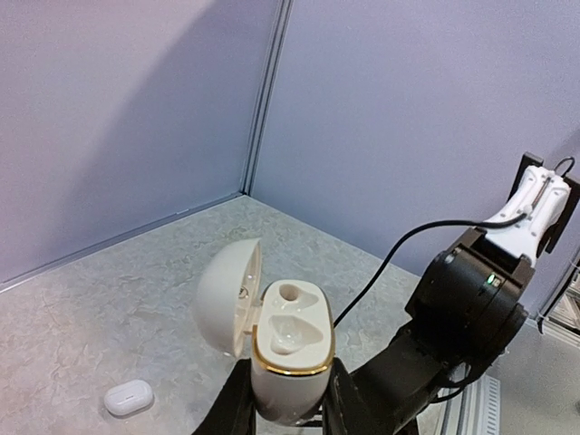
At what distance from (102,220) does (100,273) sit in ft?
0.449

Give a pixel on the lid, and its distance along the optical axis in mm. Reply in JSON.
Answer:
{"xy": [227, 297], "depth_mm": 81}

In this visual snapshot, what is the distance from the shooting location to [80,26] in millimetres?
375

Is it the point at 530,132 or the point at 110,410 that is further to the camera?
the point at 530,132

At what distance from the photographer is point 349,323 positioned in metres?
0.554

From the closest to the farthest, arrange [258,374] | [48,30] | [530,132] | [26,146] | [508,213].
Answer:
[258,374], [508,213], [48,30], [26,146], [530,132]

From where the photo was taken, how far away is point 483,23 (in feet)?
1.818

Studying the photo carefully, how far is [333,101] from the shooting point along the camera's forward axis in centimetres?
82.3

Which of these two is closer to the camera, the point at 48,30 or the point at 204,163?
the point at 48,30

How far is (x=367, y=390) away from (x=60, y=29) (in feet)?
2.011

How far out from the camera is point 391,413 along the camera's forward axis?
0.147 meters

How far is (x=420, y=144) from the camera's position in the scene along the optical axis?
2.406 feet

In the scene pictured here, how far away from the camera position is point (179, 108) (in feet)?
2.187

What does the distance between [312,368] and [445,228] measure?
0.807 meters

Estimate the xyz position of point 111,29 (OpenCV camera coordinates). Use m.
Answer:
(-0.318, -0.333, 0.429)

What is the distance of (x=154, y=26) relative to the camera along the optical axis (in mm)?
503

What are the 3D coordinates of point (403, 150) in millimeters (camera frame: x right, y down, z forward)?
(306, -164, 761)

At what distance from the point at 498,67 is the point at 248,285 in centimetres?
80.5

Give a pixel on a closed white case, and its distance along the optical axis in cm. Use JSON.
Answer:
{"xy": [128, 397], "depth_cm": 30.2}
